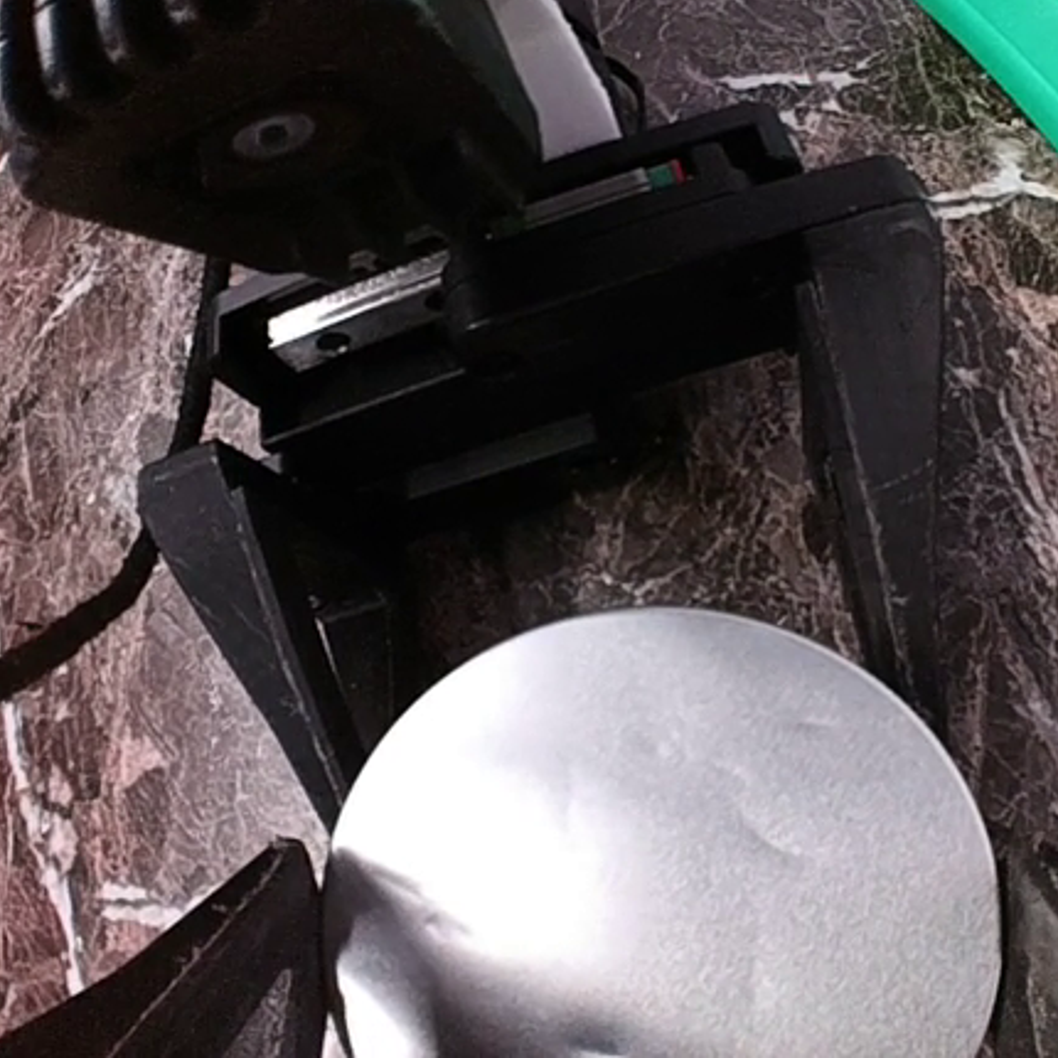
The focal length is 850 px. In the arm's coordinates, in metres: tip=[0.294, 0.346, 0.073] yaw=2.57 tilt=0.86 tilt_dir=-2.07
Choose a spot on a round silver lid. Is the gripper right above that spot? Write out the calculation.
Round silver lid: at (658, 835)
Going straight down, the gripper lands at: (656, 898)
Offset right in the picture ≈ 0.000 m
Offset up in the picture ≈ 0.009 m
Picture right, in the arm's axes = (cos(yaw), sin(yaw)) = (cos(2.57), sin(2.57)) = (-0.841, 0.541)
Picture up, in the arm's axes = (-sin(yaw), cos(yaw)) = (-0.541, -0.841)
Move = offset right * picture right + offset up * picture up = 0.000 * (-0.841, 0.541) + 0.009 * (-0.541, -0.841) = (-0.005, -0.008) m
Goal = tip + move = (0.294, 0.346) + (-0.005, -0.008) = (0.289, 0.338) m
Distance to move = sqrt((-0.005)^2 + (-0.008)^2) = 0.009 m
Lined up (within 0.02 m)? 0.009 < 0.02, so yes
